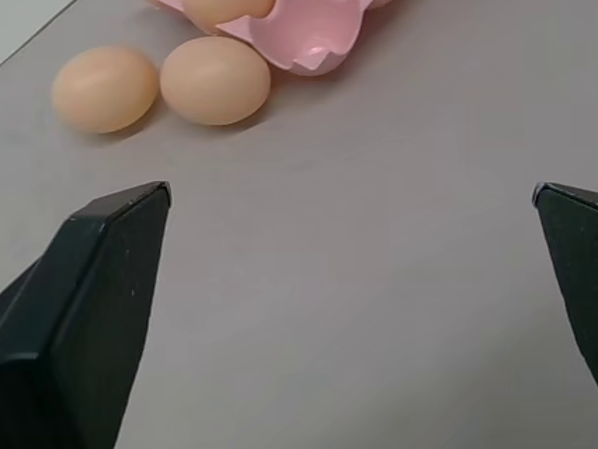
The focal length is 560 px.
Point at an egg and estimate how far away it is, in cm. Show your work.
Pixel: (105, 87)
Edge pixels: (105, 47), (105, 132)
Size in pixels = 132 - 47 = 85 px
Real size ≈ 3.9 cm
Distance from the camera = focal length × real size / size in pixels = 560 × 3.9 / 85 = 25.7 cm
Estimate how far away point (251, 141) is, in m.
0.24
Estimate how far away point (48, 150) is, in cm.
27.1
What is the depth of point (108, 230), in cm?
7.4
